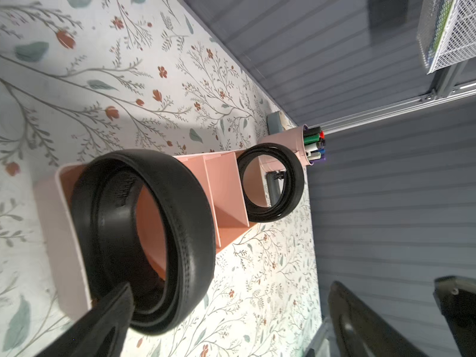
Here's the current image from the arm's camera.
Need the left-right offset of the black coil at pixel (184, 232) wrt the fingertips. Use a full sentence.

The TCP must translate sideways to align with the black coil at pixel (184, 232), by 25 millimetres left.

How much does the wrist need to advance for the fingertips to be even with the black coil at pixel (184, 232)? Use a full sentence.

Looking down the gripper's axis, the fingertips are behind the black coil at pixel (184, 232) by 25 millimetres.

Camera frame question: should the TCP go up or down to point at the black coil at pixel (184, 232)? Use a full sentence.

To aim directly at the black coil at pixel (184, 232), the end effector must shift, in its own camera frame, up.

